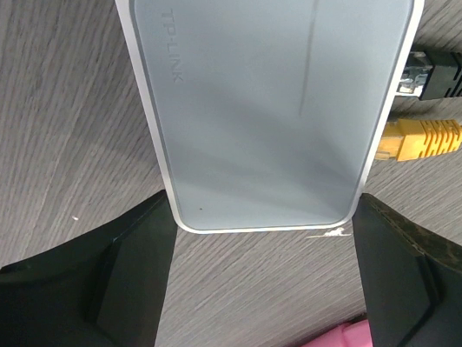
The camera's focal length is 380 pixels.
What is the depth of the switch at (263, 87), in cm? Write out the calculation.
Real span ≈ 6.7 cm
Edges: (138, 87), (397, 87)
Span in pixels = 397 − 138 = 259 px
Depth = focal length × real span ÷ span in pixels = 380 × 6.7 ÷ 259 = 9.8 cm
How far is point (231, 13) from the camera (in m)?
0.081
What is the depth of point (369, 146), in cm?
11.6
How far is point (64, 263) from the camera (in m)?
0.074
